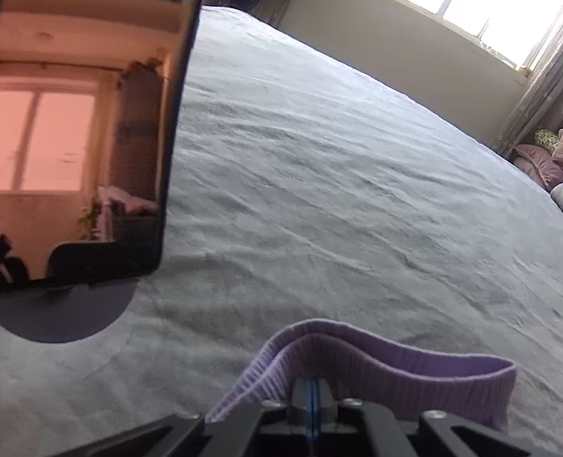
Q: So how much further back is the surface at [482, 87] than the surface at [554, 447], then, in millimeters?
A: 1922 millimetres.
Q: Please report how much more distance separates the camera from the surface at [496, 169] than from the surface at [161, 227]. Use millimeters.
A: 850 millimetres.
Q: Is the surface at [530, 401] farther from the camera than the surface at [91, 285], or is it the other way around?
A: The surface at [530, 401].
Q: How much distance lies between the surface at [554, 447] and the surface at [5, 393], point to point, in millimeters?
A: 326 millimetres.
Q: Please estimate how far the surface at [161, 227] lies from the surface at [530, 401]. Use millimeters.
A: 272 millimetres.
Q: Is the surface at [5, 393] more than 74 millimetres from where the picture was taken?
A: Yep.
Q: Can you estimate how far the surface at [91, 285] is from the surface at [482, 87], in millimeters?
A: 2573 millimetres.
